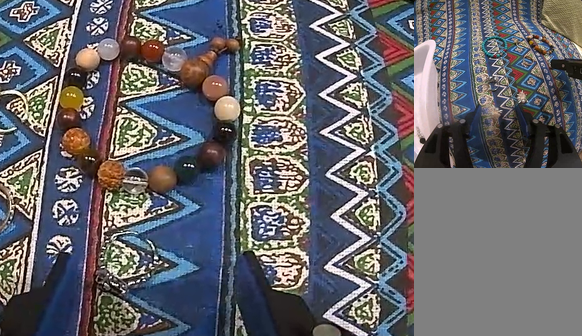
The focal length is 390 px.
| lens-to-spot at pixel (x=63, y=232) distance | 13.4 centimeters |
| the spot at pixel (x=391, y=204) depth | 14.0 centimeters |
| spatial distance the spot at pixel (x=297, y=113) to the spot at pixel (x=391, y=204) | 5.3 centimeters |
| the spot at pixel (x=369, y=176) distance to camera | 14.4 centimeters |
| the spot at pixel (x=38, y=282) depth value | 12.8 centimeters |
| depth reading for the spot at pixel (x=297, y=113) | 15.1 centimeters |
